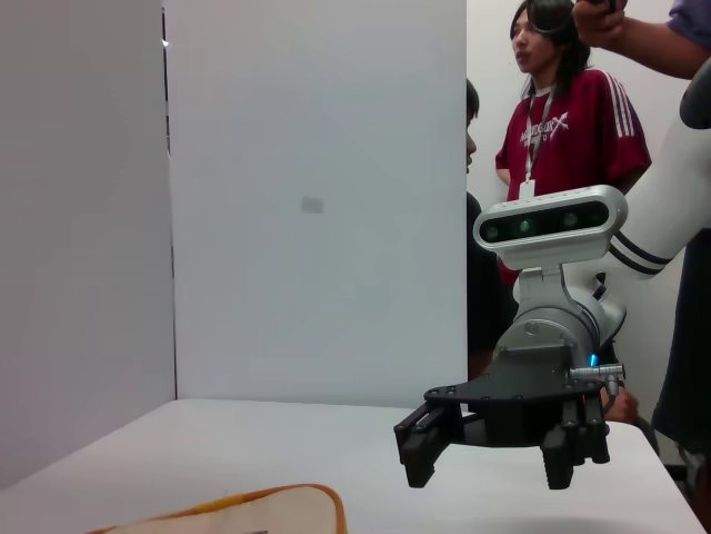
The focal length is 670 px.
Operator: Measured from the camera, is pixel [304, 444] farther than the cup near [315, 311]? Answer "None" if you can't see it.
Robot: None
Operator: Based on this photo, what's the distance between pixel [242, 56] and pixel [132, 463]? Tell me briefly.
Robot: roughly 471mm
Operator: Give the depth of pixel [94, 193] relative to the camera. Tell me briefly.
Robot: Looks like 716mm.
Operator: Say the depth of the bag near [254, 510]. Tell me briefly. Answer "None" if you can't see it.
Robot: 499mm or so.
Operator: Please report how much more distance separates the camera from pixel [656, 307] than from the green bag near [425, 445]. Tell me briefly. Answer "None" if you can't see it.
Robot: None
